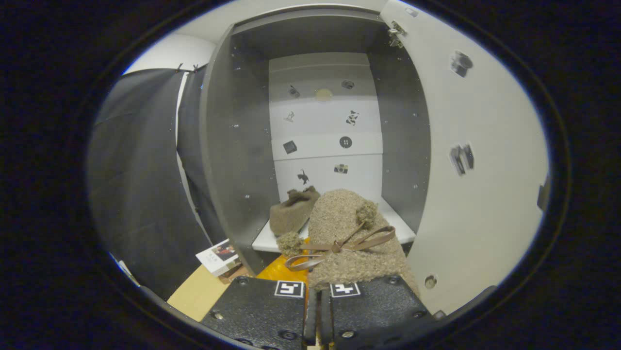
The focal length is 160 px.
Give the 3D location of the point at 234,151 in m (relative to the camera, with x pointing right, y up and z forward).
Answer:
(-0.160, 0.057, 0.278)

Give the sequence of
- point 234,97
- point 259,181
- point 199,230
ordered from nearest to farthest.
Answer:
1. point 234,97
2. point 259,181
3. point 199,230

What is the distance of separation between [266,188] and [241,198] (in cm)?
13.0

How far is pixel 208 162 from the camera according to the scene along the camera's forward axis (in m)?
0.204

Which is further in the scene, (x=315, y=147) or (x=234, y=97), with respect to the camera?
(x=315, y=147)

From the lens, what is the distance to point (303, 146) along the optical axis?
0.501 m

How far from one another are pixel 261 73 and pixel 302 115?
229 millimetres

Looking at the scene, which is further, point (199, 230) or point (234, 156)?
point (199, 230)

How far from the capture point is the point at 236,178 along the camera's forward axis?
0.278 metres

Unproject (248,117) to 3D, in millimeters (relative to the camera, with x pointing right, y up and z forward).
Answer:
(-163, 166, 333)

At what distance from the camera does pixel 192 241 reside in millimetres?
672

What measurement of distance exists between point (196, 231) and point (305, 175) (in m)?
0.865

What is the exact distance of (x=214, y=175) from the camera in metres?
0.216

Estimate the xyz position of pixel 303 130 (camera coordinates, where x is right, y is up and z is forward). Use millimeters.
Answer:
(-38, 175, 489)

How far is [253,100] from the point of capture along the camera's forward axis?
351 mm

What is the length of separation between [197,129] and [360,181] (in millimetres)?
899

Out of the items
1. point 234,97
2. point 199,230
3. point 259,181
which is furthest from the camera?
point 199,230

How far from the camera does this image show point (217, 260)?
1.342 feet

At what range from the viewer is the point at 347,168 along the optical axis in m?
0.507

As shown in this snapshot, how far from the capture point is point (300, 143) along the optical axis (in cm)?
50.0

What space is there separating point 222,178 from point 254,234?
0.163m

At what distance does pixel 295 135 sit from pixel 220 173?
0.316m
